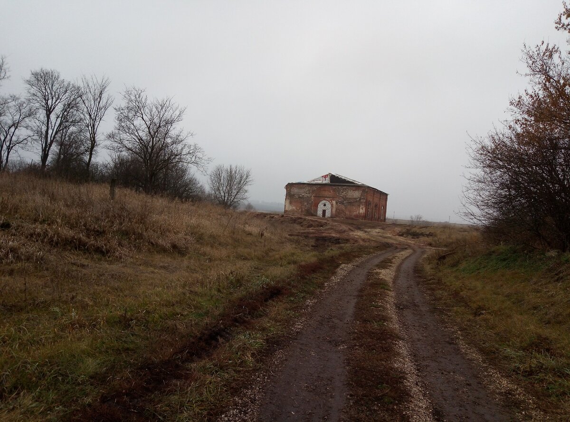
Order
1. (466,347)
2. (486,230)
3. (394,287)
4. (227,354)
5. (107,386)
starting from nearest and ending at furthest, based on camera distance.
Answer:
1. (107,386)
2. (227,354)
3. (466,347)
4. (394,287)
5. (486,230)

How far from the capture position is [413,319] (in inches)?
281

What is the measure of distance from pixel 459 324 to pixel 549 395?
300 cm

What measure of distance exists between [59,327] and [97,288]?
1.76 meters

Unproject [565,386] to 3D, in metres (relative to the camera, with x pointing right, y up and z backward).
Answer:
(3.69, -2.32, -4.18)

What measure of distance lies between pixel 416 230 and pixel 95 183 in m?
31.9

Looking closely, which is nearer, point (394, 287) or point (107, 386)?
point (107, 386)

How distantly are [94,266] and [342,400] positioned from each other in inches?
268

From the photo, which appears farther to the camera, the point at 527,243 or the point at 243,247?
the point at 243,247

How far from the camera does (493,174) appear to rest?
11.5 meters

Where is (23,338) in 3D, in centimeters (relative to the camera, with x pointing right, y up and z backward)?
(-341, -166, -414)

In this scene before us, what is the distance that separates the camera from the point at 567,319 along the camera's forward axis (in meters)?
6.02

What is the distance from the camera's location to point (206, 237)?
536 inches

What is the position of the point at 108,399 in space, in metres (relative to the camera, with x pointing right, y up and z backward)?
(-1.85, -1.98, -3.32)

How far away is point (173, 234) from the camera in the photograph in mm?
12156

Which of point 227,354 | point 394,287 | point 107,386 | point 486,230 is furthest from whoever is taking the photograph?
point 486,230

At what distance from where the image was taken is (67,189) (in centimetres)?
1238

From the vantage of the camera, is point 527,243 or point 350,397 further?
point 527,243

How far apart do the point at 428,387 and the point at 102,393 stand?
3870 millimetres

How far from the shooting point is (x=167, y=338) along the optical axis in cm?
479

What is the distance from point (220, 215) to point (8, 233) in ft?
41.4

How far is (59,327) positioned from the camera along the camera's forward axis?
15.2ft

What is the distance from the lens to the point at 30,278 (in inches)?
245
